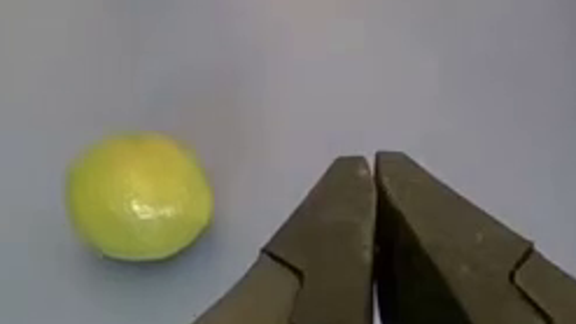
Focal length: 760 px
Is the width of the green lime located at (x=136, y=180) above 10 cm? no
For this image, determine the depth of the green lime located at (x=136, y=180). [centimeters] The camera is separated from the green lime located at (x=136, y=180) by 28.7 cm.
